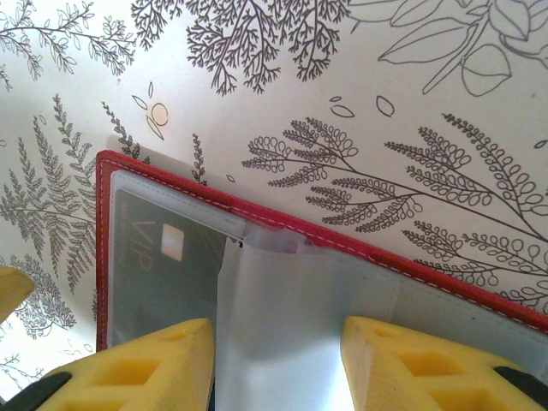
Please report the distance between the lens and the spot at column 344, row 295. 3.6in
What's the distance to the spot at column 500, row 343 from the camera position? 3.0in
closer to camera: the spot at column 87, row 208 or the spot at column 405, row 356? The spot at column 405, row 356
